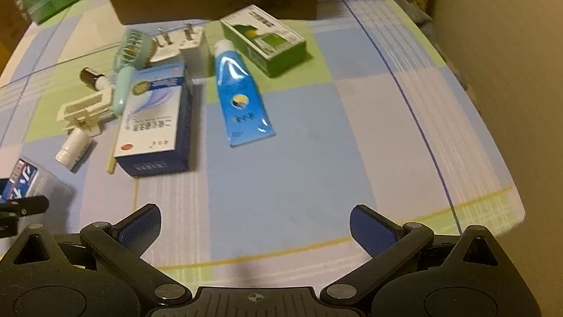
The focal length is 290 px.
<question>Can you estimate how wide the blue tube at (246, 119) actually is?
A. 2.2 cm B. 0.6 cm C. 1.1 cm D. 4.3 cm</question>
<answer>D</answer>
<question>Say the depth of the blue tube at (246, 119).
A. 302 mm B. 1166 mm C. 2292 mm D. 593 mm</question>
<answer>A</answer>
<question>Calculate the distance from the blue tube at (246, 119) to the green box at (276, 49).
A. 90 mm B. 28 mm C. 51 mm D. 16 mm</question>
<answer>A</answer>
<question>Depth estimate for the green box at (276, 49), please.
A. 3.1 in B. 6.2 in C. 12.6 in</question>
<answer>C</answer>
